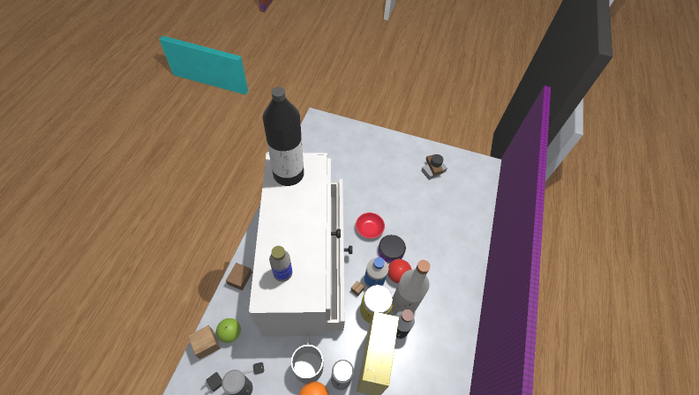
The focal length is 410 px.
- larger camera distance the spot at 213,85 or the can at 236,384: the spot at 213,85
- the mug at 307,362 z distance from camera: 111.3 cm
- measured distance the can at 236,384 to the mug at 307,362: 21.4 cm
